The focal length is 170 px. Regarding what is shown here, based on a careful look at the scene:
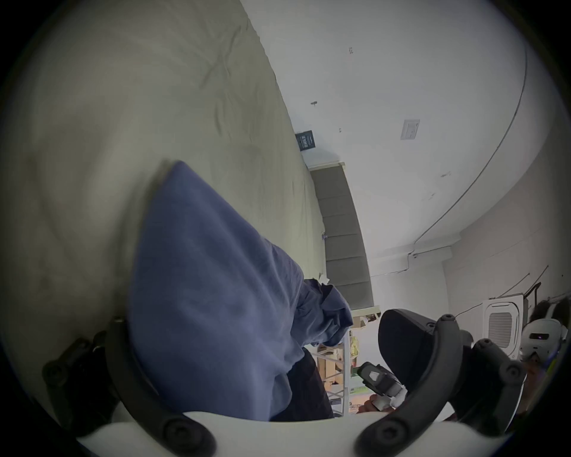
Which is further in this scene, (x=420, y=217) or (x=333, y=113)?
(x=420, y=217)

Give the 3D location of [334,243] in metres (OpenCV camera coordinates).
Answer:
(0.318, 0.091, 1.068)

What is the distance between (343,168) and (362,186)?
1.545 ft

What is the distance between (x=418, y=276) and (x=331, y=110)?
5.181 metres

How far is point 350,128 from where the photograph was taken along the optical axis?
1.067m

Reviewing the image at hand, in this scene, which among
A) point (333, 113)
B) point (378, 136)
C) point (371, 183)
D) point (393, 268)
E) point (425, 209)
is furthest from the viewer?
point (393, 268)

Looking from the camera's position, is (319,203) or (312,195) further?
(319,203)

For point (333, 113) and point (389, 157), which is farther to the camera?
point (389, 157)

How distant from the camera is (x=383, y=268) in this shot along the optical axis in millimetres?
4180

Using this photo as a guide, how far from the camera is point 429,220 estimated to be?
2482mm

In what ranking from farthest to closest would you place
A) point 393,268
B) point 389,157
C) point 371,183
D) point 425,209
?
point 393,268, point 425,209, point 371,183, point 389,157

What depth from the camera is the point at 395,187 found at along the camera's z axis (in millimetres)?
1713

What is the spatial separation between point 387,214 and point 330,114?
1.909 metres

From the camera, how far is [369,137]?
3.709 ft

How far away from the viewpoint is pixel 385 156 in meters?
1.293

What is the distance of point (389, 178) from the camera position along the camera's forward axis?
156.0 centimetres

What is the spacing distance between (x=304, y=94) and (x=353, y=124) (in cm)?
43.8

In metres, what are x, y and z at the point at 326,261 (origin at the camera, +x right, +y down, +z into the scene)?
(0.253, 0.202, 1.032)

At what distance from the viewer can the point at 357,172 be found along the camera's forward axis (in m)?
1.502

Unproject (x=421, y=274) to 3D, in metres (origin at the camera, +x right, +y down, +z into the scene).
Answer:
(4.056, 1.348, 3.894)

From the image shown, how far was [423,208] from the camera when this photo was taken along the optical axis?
211.8 centimetres

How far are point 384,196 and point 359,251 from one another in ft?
4.130

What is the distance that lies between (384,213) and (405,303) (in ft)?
11.098
